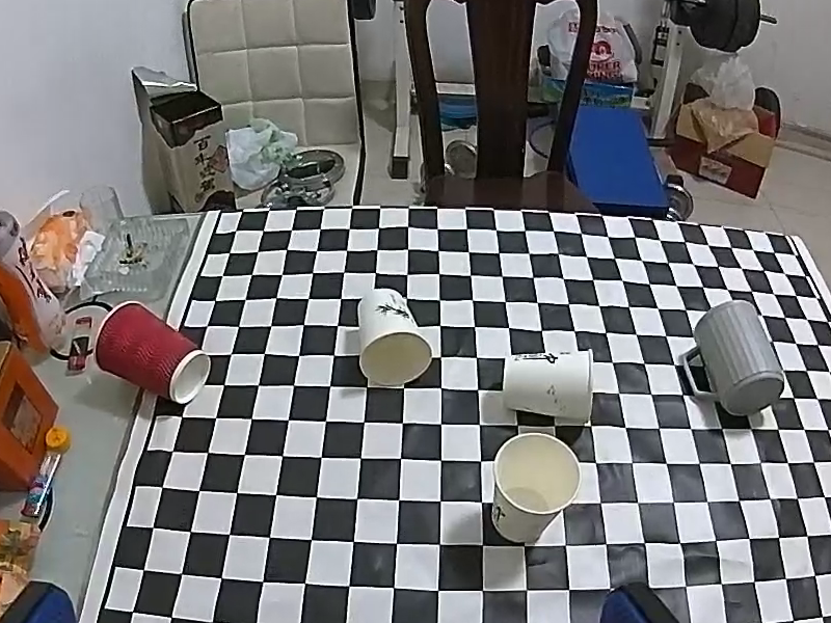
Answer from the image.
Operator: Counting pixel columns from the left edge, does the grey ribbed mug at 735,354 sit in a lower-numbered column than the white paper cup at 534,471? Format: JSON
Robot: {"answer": "no"}
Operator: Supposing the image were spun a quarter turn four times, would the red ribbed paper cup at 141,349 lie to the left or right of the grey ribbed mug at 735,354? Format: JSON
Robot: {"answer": "left"}
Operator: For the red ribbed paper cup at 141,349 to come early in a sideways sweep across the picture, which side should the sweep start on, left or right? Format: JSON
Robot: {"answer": "left"}
